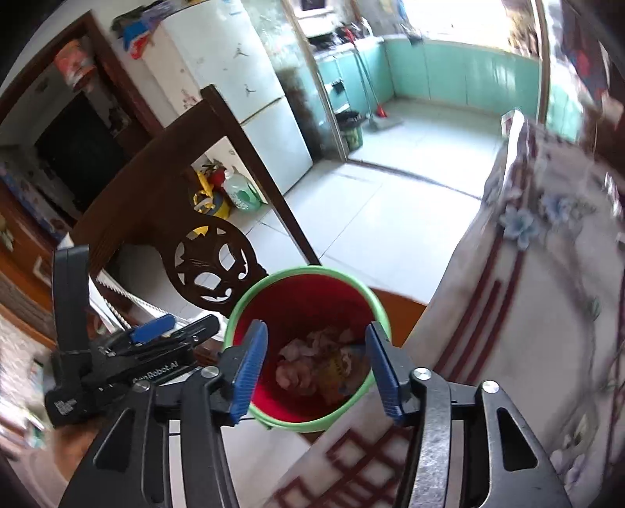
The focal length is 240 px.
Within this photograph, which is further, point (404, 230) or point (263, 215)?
point (263, 215)

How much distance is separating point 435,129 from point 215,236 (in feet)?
6.57

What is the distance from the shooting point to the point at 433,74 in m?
1.62

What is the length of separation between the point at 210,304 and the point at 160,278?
1.59m

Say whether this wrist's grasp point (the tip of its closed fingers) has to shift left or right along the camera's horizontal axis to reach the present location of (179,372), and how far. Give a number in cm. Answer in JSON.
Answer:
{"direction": "left", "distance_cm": 8.9}

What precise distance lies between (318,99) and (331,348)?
1.51 m

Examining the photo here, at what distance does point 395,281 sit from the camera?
3.394 feet

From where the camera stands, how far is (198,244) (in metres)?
0.39

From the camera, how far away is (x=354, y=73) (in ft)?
5.03

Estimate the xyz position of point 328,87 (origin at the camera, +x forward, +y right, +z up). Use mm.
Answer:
(1489, 119, 1348)

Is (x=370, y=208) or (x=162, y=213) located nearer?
(x=162, y=213)

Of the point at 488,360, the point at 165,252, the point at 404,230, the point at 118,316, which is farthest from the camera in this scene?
the point at 404,230

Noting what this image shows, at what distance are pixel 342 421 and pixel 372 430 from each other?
0.04 m

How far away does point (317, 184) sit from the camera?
1606mm

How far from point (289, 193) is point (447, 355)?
1.61 m

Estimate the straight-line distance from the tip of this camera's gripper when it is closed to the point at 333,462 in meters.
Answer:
0.14

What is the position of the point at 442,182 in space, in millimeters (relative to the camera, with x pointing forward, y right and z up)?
(1255, 787, 492)

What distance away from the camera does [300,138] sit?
5.059 feet

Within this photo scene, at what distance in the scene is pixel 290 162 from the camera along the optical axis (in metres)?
1.57

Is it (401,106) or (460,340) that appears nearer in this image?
(460,340)

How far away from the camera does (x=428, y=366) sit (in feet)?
0.58

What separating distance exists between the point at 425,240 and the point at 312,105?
3.799 ft

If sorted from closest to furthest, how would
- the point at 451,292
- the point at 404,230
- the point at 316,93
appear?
the point at 451,292 < the point at 404,230 < the point at 316,93

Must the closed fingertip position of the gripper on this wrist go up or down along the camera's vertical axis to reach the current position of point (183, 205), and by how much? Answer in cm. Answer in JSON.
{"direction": "up", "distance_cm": 13.2}

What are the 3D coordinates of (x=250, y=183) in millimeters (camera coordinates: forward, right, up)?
(1530, -420, 544)

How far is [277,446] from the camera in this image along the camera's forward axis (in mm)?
784

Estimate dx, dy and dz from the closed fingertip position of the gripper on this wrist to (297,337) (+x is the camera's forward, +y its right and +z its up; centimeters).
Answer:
(35.6, -3.5, -11.6)
